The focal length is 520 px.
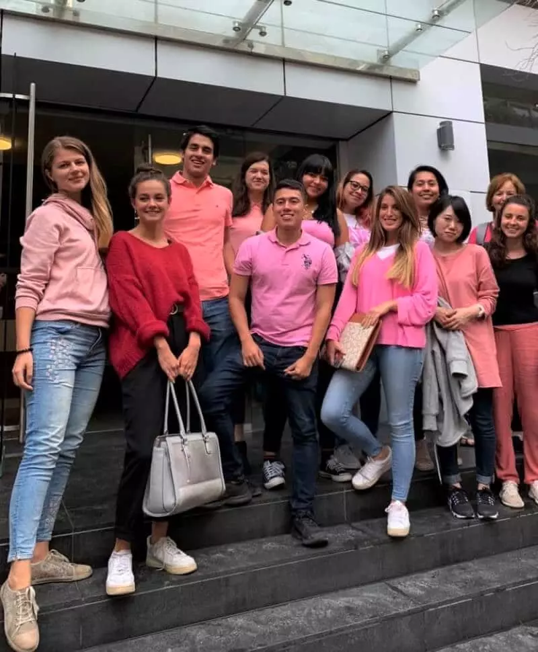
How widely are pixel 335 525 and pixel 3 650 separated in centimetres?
190

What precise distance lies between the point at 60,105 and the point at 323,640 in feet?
18.2

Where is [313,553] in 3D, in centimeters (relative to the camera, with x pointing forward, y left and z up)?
(288, -25, -126)

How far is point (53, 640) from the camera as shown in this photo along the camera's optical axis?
229cm

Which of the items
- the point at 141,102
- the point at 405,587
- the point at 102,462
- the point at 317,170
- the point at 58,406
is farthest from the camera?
the point at 141,102

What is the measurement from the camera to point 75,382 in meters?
2.54

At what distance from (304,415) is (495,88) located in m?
5.85

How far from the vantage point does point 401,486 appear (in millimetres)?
3156

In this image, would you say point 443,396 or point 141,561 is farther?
point 443,396

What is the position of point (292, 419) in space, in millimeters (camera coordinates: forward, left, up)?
(3066, -137, -550)

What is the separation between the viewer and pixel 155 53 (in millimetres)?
5117

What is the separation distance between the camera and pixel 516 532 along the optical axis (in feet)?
11.2

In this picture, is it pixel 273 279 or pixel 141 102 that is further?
pixel 141 102

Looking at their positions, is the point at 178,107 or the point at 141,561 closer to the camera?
the point at 141,561

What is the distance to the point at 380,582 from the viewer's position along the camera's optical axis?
2.97 m

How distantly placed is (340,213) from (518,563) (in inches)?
101

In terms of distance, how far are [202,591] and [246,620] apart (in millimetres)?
260

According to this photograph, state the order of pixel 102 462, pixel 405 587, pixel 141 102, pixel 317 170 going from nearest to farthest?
pixel 405 587, pixel 317 170, pixel 102 462, pixel 141 102

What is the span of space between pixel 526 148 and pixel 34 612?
752 cm

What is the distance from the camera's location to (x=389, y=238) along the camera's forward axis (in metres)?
3.38

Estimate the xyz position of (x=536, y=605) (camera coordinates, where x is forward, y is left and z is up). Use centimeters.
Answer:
(293, -152, -158)

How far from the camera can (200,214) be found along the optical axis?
328 cm

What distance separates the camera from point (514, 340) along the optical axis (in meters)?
3.68
